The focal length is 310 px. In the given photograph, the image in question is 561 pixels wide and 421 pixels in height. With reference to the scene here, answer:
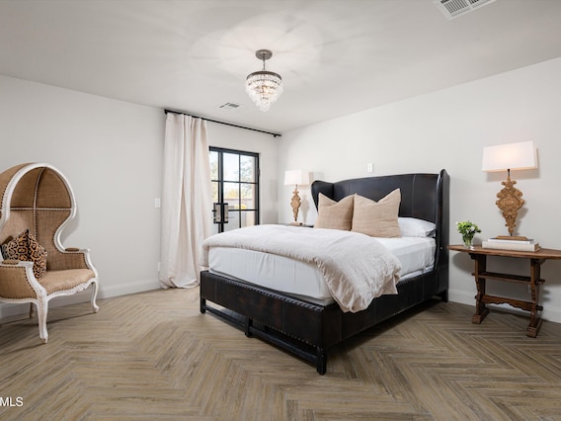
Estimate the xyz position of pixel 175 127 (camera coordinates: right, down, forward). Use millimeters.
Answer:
(-1469, -1146, 4281)

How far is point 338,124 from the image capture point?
187 inches

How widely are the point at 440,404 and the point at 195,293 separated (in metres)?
2.97

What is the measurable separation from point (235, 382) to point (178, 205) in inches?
110

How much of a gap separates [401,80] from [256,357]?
309 centimetres

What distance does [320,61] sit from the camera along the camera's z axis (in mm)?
2898

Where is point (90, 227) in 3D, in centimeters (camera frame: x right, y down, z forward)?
(-226, 20, 361)

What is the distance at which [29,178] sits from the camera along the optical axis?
10.2 ft

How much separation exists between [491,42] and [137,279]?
14.7ft

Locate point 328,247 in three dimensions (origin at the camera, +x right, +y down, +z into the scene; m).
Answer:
(0.33, 0.26, 2.18)

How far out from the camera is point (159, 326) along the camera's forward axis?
9.38ft

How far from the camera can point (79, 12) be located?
209 cm

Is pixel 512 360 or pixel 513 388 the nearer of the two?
pixel 513 388

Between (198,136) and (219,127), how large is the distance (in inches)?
20.6

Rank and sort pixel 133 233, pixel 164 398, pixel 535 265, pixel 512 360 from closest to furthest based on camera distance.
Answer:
pixel 164 398, pixel 512 360, pixel 535 265, pixel 133 233

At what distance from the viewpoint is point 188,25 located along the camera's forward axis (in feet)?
7.48

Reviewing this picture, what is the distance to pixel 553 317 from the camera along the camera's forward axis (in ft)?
9.91

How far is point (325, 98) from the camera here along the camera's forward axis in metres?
3.90

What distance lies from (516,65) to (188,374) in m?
3.97

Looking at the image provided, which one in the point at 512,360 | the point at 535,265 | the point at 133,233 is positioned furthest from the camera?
the point at 133,233

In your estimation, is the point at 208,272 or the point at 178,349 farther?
the point at 208,272

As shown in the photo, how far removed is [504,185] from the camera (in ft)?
10.4

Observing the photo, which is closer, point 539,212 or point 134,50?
point 134,50
